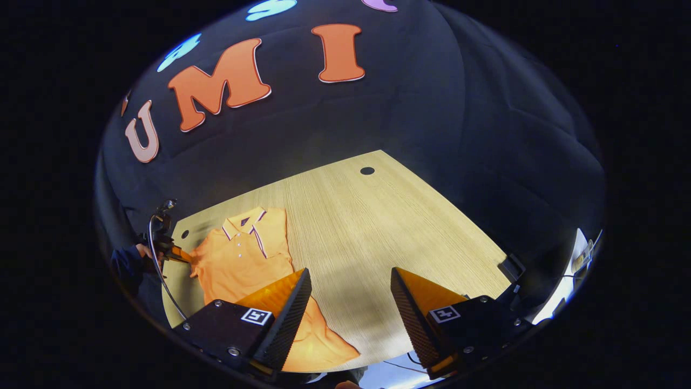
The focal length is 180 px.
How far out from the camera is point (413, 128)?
60.9 cm

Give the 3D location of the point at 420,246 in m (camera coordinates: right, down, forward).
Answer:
(0.164, 0.119, 0.343)

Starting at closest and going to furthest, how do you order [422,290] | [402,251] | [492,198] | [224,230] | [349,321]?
[422,290] < [349,321] < [402,251] < [224,230] < [492,198]

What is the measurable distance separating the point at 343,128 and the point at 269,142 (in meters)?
0.275

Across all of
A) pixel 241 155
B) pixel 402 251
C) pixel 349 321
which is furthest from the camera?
pixel 241 155

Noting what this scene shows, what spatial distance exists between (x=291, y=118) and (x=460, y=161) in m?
0.693

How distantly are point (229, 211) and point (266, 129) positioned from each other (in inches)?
15.11

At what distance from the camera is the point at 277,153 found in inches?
22.97

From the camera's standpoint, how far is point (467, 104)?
0.430m

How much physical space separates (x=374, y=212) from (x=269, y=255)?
29.9 cm

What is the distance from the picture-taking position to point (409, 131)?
0.629 m

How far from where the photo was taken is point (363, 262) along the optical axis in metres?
0.343

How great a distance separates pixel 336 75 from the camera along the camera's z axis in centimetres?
41.6

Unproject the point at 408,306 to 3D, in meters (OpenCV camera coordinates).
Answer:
(0.040, 0.078, 0.086)

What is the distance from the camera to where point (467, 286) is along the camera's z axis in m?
0.238

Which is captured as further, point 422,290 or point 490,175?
point 490,175

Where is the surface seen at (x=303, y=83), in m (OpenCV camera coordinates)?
(-0.134, -0.408, 0.412)

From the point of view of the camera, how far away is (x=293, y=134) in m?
0.547

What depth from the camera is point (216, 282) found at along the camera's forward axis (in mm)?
308

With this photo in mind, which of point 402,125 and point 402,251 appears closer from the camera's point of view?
point 402,251

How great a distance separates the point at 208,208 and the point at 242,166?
12.64 inches

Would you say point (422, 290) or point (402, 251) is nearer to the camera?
point (422, 290)

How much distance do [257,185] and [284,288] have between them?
65.6 cm
